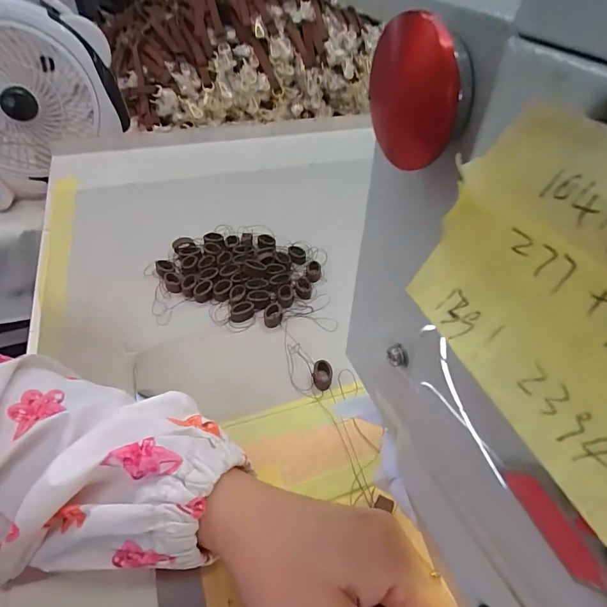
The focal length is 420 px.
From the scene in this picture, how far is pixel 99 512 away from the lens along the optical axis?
0.18m

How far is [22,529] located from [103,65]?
588 millimetres

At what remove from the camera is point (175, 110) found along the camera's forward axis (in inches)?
32.93

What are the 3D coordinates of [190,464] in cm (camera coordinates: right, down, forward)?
(-5.1, 7.2, 19.0)

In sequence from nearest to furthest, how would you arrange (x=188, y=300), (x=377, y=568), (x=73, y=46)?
(x=377, y=568)
(x=188, y=300)
(x=73, y=46)

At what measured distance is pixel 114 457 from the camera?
0.606 feet

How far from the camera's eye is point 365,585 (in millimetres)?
168

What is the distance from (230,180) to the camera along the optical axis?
56.7cm

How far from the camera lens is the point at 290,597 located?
168mm

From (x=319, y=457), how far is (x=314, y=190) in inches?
17.30

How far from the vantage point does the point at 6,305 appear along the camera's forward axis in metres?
0.64

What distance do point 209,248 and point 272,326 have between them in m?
0.12

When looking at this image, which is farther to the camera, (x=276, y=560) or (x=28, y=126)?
(x=28, y=126)

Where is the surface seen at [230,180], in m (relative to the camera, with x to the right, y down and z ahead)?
(-0.098, -0.164, 0.567)

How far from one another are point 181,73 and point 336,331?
73.2 cm

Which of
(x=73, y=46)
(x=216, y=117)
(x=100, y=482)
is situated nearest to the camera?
(x=100, y=482)

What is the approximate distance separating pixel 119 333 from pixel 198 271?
88 mm

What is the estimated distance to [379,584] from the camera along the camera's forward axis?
0.17 meters

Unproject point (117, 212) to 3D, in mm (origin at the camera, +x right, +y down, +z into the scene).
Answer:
(-250, -122, 571)

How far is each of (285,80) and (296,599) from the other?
93.5 centimetres

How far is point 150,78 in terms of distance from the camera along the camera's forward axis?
843 mm

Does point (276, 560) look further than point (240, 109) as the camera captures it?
No

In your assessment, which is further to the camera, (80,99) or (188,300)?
(80,99)
